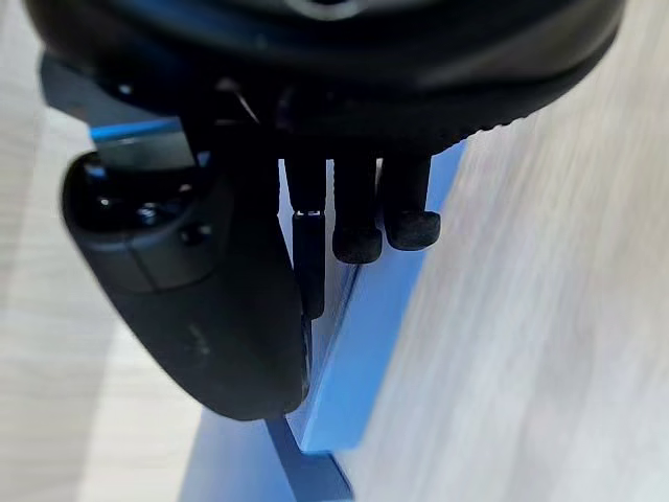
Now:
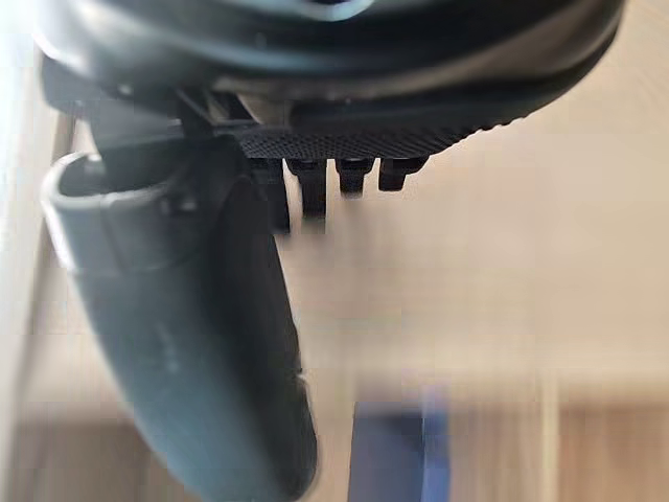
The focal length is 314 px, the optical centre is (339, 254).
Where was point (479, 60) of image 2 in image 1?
on the gripper
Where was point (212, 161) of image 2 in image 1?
on the gripper
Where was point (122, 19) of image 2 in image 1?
moved
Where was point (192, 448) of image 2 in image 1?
moved
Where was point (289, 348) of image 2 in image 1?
on the gripper
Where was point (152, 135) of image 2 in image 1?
moved
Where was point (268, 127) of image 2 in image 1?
on the gripper
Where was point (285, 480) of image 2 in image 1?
on the gripper
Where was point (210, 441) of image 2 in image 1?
moved
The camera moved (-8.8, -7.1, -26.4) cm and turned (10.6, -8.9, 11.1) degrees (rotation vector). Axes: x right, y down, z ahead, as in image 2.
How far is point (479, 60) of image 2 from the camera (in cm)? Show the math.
Match in image 1: it moves with the camera, so can't triangulate
Depth ≈ 4.4 cm
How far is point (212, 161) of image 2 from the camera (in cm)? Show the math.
Match in image 1: it moves with the camera, so can't triangulate
Depth ≈ 5.0 cm
